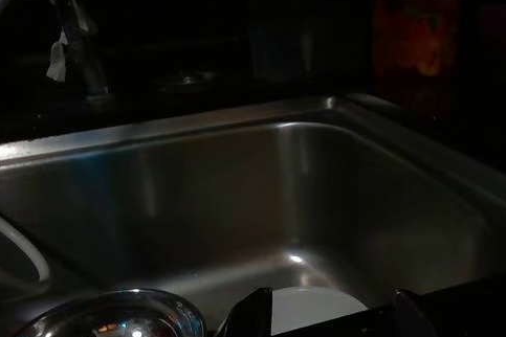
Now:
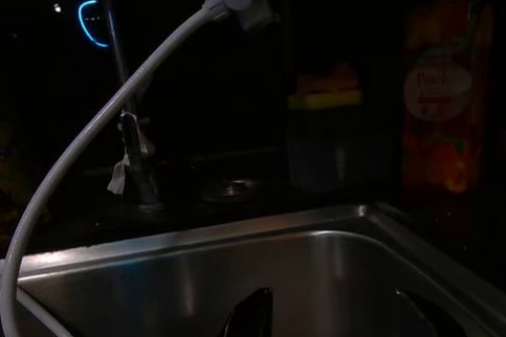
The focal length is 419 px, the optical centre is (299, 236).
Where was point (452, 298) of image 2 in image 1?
[418, 173]
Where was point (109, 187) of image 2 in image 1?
[48, 74]
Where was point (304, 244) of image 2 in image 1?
[268, 137]
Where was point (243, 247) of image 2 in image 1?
[203, 139]
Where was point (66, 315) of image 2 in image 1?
[14, 214]
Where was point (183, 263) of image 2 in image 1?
[141, 158]
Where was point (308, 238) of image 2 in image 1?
[273, 130]
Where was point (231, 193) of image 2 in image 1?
[188, 82]
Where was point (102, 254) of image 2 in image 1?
[47, 149]
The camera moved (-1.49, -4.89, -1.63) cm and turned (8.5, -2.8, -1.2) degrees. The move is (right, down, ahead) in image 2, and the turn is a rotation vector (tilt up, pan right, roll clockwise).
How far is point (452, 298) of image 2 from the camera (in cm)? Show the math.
Same point in image 1: (418, 173)
Lens distortion: small
Without the rotation = (418, 173) rotated by (-8.5, 2.8, 1.2) degrees = (440, 238)
Shift in y = 238 - 298 = -60 px
Pixels from centre = 238 - 236 = 2 px
Depth = (focal length * move down - pixels from centre * move ahead) / shift = (419 * (-4.89) - 2 * (-1.63)) / (-60) = (-2048.91 - (-3.26)) / (-60) = -2045.65 / (-60) = 34.1 cm
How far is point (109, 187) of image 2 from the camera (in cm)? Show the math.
Same point in image 1: (48, 74)
Lens distortion: small
Without the rotation = (48, 74) rotated by (-8.5, 2.8, 1.2) degrees = (88, 141)
Shift in y = 141 - 187 = -46 px
Pixels from centre = 141 - 236 = -95 px
Depth = (focal length * move down - pixels from centre * move ahead) / shift = (419 * (-4.89) - (-95) * (-1.63)) / (-46) = (-2048.91 - 154.85) / (-46) = -2203.76 / (-46) = 47.9 cm
